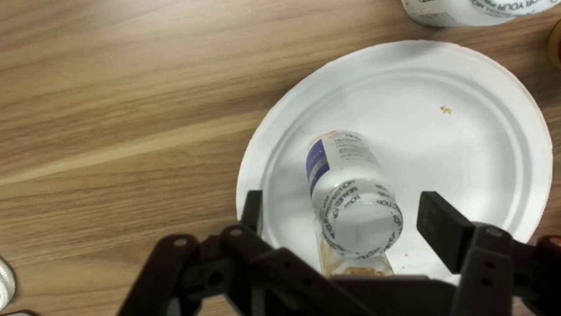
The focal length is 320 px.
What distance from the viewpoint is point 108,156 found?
0.238 m

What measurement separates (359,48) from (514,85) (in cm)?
9.6

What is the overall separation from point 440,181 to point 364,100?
92mm

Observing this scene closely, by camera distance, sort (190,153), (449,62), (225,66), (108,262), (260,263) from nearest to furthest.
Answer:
(260,263), (449,62), (225,66), (190,153), (108,262)

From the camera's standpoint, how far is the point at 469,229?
12.4 cm

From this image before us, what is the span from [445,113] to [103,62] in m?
0.229

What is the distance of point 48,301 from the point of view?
294 mm

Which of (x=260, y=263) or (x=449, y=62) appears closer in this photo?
(x=260, y=263)

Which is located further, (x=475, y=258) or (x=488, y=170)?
(x=488, y=170)

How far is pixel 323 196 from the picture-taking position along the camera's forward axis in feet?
0.553

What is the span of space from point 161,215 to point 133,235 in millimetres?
33

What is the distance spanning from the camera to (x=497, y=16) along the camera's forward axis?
0.428ft

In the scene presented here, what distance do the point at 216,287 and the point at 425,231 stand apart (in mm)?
101

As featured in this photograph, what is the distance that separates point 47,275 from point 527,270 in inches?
13.51

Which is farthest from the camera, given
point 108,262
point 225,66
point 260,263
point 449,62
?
point 108,262

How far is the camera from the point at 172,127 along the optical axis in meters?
0.229

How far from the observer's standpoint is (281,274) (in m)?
0.088

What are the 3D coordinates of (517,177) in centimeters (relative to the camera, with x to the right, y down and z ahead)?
(16.2, 1.3, 22.1)

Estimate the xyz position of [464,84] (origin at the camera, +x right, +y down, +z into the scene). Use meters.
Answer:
(0.112, -0.046, 0.197)

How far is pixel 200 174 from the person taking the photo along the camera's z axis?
0.243 meters

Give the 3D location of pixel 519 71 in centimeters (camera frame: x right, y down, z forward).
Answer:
(15.6, -5.8, 21.1)

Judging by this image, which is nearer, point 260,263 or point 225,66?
point 260,263

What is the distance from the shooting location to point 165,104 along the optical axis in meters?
0.223
